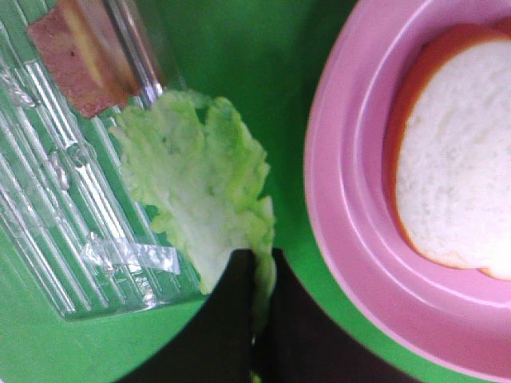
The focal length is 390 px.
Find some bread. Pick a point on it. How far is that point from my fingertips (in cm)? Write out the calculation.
Where the fingertips would meet: at (253, 277), depth ≈ 12.1 cm
Bread: at (448, 143), depth ≈ 13.9 cm
Forward = object depth − fingertip depth = 13.9 − 12.1 = 1.8 cm
Right of the fingertips ≈ 6.8 cm
Down from the fingertips ≈ -4.3 cm
Total distance = √(forward² + right² + down²) = √(1.8² + 6.8² + (-4.3)²) = 8.2 cm
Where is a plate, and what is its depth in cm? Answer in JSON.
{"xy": [448, 314], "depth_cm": 18.1}
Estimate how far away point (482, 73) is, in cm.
12.9
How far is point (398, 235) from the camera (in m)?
0.169
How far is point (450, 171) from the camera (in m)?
0.143
